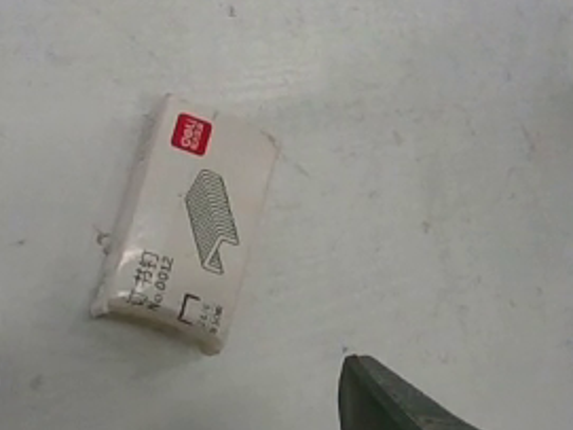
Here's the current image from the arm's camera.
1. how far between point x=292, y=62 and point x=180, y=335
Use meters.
The distance is about 0.083 metres.
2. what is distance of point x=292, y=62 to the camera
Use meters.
Looks like 0.230 metres.
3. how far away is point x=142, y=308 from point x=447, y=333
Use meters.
Roughly 0.104 metres in a straight line.
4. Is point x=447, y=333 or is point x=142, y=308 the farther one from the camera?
That's point x=447, y=333.
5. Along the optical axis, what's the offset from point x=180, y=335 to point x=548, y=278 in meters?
About 0.081 metres further away.
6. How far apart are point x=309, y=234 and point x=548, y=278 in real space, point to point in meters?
Around 0.092 metres, point to point.
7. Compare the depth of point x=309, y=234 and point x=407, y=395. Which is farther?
Probably point x=309, y=234.
